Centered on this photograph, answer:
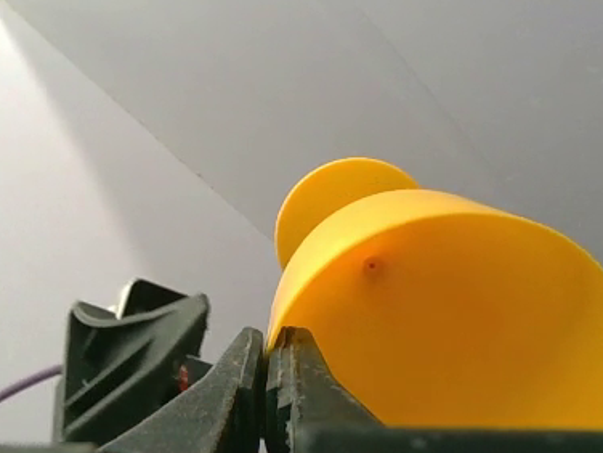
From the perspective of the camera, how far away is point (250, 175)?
0.989 meters

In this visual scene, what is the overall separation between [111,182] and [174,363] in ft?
2.558

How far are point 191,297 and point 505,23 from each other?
21.61 inches

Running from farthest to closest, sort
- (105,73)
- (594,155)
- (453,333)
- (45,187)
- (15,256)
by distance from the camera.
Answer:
(105,73)
(45,187)
(15,256)
(594,155)
(453,333)

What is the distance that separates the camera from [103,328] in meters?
0.275

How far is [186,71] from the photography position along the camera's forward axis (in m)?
0.907

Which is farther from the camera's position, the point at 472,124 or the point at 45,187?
the point at 45,187

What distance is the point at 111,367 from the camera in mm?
253

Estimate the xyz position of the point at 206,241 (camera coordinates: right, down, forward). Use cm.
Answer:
(-15.1, 2.5, 100.5)

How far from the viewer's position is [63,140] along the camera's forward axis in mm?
936

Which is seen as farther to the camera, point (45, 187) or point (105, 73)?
point (105, 73)

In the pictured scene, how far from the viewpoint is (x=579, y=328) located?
0.468 feet

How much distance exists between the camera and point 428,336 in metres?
0.163

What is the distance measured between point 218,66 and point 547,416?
793mm

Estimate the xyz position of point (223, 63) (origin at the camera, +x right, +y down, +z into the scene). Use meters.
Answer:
(-0.105, -0.219, 0.870)

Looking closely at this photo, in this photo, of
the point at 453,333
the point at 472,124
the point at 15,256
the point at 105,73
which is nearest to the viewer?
the point at 453,333

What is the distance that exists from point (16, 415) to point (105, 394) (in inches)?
24.62

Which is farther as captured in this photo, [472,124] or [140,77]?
[140,77]

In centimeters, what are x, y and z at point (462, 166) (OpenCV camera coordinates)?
(20.3, -7.5, 80.1)

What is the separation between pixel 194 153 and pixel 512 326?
0.893 meters

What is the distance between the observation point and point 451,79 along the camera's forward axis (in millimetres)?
733

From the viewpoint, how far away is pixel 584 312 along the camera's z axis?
141mm

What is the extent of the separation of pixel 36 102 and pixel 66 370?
767 millimetres
